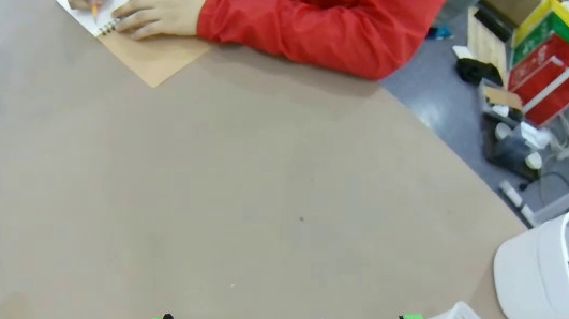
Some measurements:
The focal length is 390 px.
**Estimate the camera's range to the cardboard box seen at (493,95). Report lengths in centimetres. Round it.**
Approximately 181 cm.

